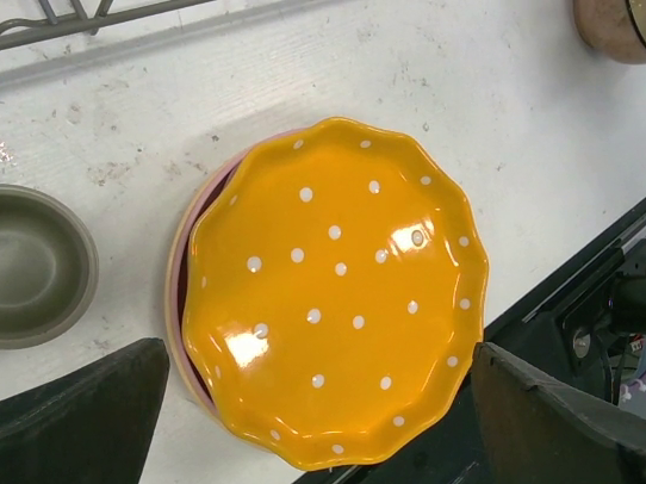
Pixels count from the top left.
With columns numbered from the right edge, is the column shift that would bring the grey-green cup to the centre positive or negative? negative
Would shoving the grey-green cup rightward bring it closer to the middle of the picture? yes
